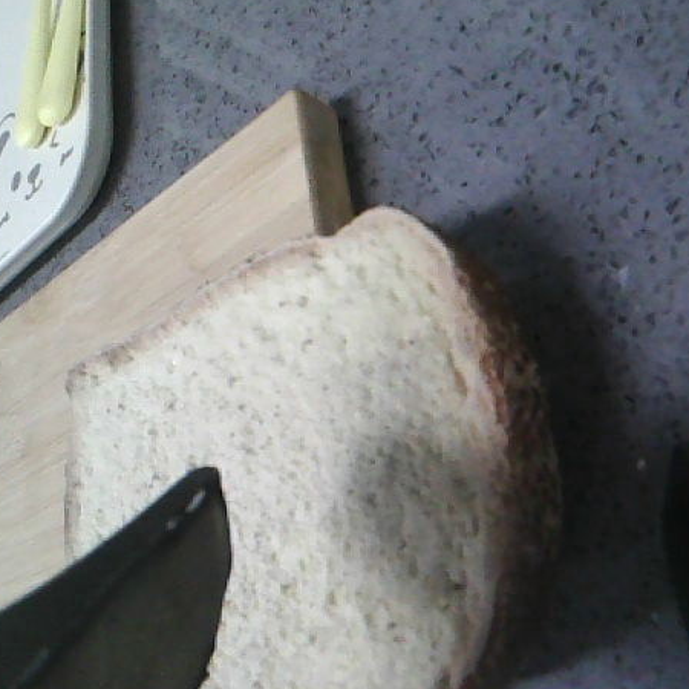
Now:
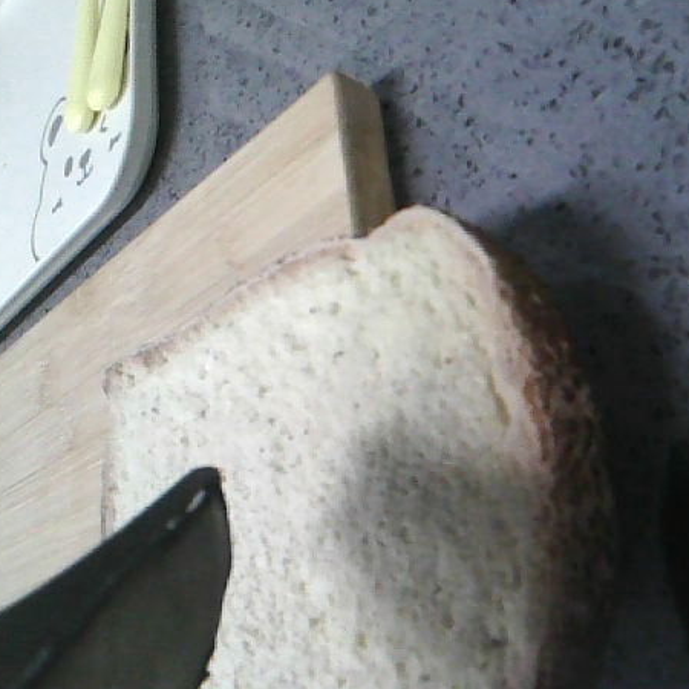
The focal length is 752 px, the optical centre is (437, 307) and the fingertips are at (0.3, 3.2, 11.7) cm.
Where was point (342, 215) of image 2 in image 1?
[305, 219]
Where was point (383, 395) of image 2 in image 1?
[350, 377]
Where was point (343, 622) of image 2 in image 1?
[314, 584]
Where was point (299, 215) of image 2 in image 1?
[262, 221]
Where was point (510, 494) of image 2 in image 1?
[468, 454]
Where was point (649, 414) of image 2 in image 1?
[587, 389]
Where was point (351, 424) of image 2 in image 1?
[320, 405]
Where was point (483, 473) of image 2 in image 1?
[444, 438]
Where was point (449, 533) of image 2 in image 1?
[413, 494]
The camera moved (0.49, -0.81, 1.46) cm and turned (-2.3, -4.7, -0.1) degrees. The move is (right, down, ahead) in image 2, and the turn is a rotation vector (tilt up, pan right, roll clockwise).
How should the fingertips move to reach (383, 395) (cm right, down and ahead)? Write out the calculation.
Match in image 1: (350, 377)
Lens distortion: small
With the camera's turn undone = (350, 377) rotated by (2.3, 4.7, 0.1) degrees = (412, 346)
Parallax in y = 346 - 395 = -49 px
Pixels from centre = 346 - 307 = 39 px
Depth = (focal length * move down - pixels from centre * move ahead) / parallax = (752 * (-0.81) - 39 * 1.46) / (-49) = (-609.12 - 56.94) / (-49) = -666.06 / (-49) = 13.6 cm
Right of the camera = (x - centre x) * depth / focal length = (383 - 437) * 13.6 / 752 = -1.0 cm
Down from the camera = (y - centre y) * depth / focal length = (395 - 307) * 13.6 / 752 = 1.6 cm
From the fingertips = (right, down, depth) - fingertips = (-1.0, 1.6, 13.6) - (0.3, 3.2, 11.7) = (-1.3, -1.6, 1.9) cm
If I closed now, would that point be between the fingertips? no
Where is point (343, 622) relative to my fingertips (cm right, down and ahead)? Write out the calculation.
Match in image 1: (314, 584)
Lens distortion: small
With the camera's turn undone = (314, 584) rotated by (2.3, 4.7, 0.1) degrees = (377, 547)
Parallax in y = 547 - 622 = -75 px
Pixels from centre = 547 - 307 = 240 px
Depth = (focal length * move down - pixels from centre * move ahead) / parallax = (752 * (-0.81) - 240 * 1.46) / (-75) = (-609.12 - 350.4) / (-75) = -959.52 / (-75) = 12.8 cm
Right of the camera = (x - centre x) * depth / focal length = (343 - 437) * 12.8 / 752 = -1.6 cm
Down from the camera = (y - centre y) * depth / focal length = (622 - 307) * 12.8 / 752 = 5.4 cm
From the fingertips = (right, down, depth) - fingertips = (-1.6, 5.4, 12.8) - (0.3, 3.2, 11.7) = (-1.9, 2.2, 1.1) cm
If I closed now, would that point be between the fingertips? no
